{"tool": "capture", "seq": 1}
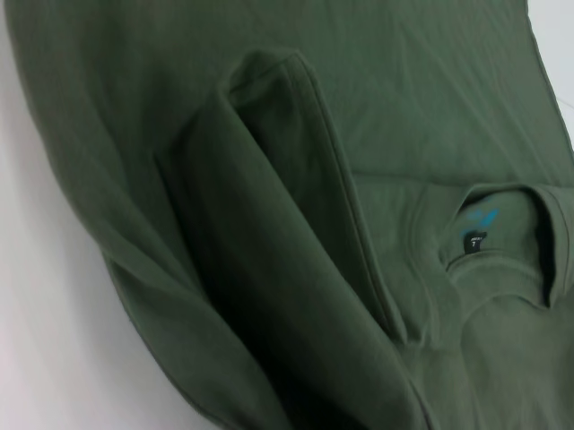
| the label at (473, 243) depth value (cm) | 35 |
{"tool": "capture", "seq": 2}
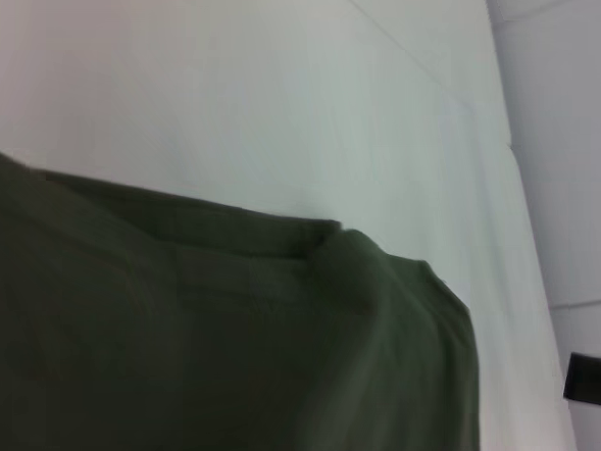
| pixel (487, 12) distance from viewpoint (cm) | 83 |
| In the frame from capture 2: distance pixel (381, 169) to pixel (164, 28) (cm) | 20 |
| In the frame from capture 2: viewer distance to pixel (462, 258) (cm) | 52 |
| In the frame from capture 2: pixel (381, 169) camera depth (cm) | 42 |
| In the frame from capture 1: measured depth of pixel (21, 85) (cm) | 19 |
